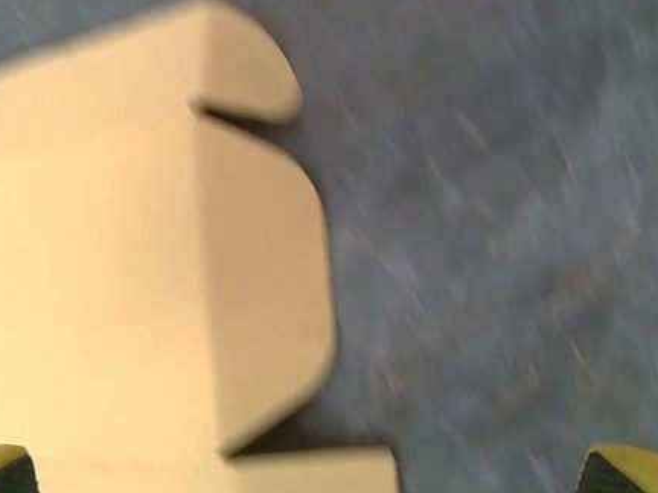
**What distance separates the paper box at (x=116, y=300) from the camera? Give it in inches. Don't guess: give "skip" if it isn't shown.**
Its depth is about 7.1 inches.

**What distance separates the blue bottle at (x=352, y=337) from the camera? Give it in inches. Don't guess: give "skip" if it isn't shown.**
skip

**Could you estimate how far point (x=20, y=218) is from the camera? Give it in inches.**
It's 7.8 inches away.

